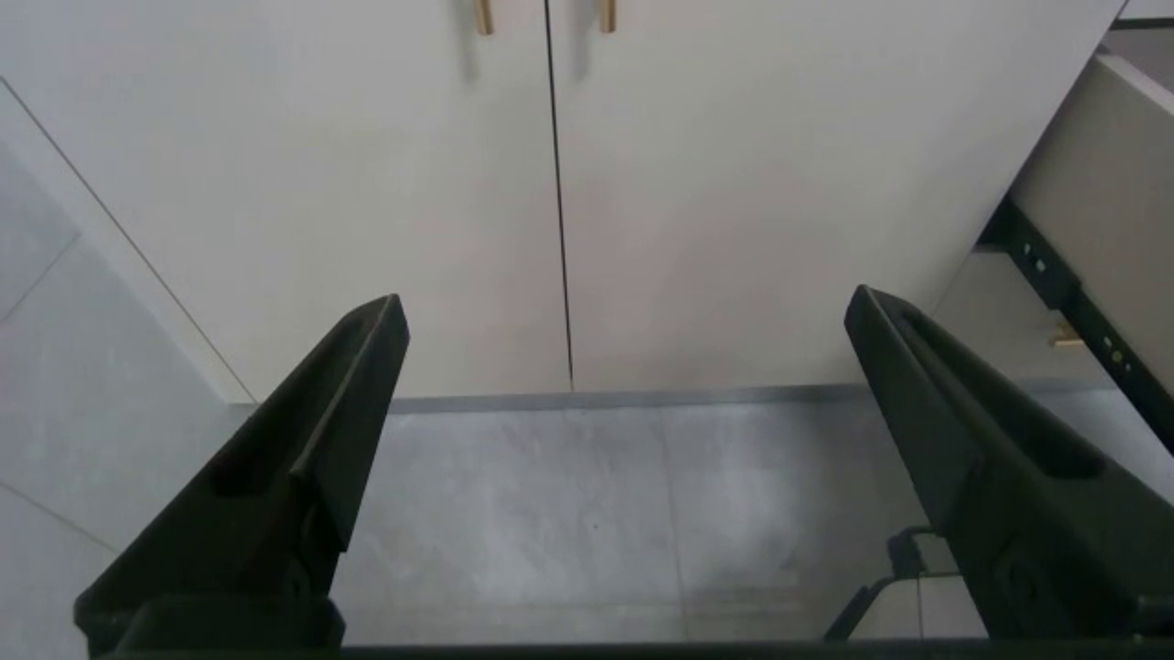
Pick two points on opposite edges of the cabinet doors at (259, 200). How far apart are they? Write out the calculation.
Real size ≈ 39.4 cm
Edges: (99, 200), (556, 200)
Size in the image = 556 − 99 = 457 px
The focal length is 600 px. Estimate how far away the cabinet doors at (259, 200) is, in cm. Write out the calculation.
Distance = focal length × real size / size in the image = 600 × 39.4 / 457 = 51.7 cm
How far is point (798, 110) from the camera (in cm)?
47.3
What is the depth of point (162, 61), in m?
0.423
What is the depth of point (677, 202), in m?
0.538
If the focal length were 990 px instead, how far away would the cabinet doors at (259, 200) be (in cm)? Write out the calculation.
Distance = focal length × real size / size in the image = 990 × 39.4 / 457 = 85.4 cm
